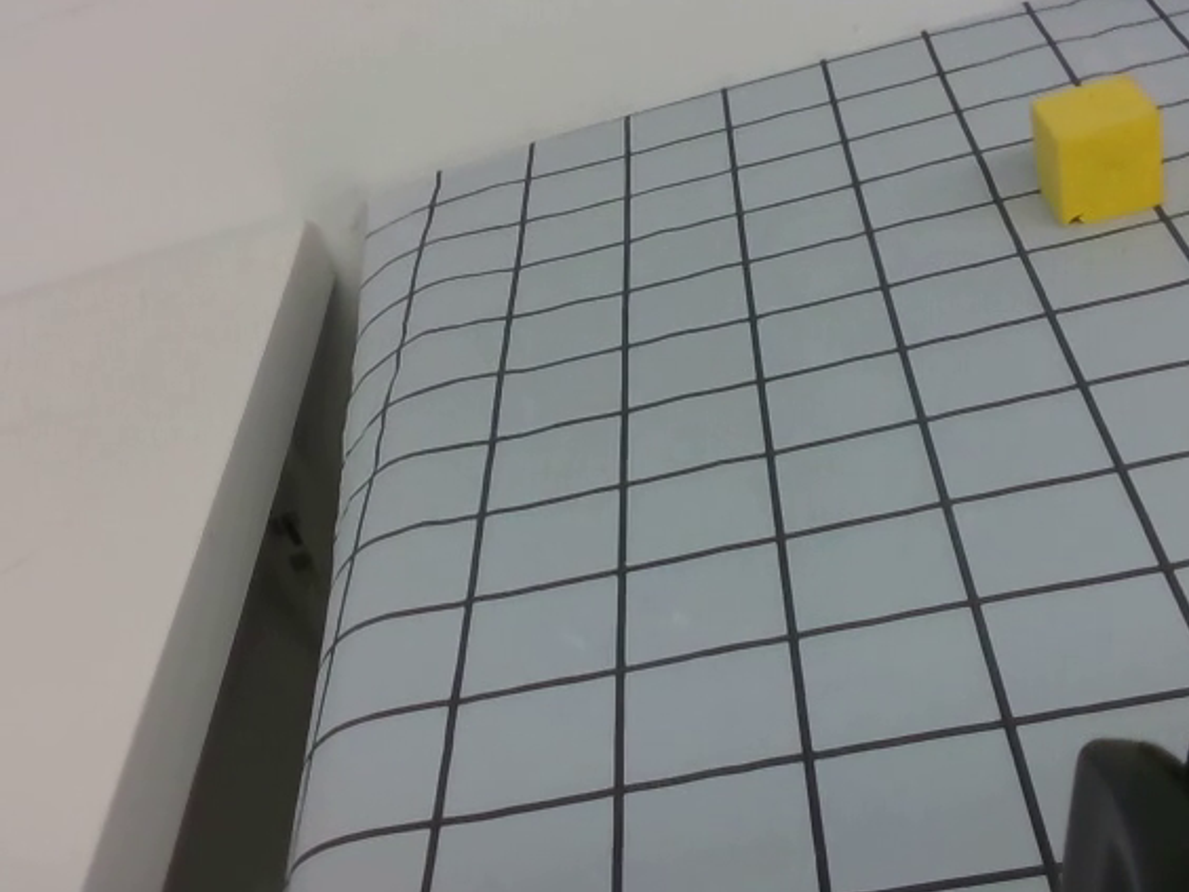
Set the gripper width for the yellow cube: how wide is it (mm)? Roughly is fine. 44 mm
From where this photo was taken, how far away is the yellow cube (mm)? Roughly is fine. 440 mm
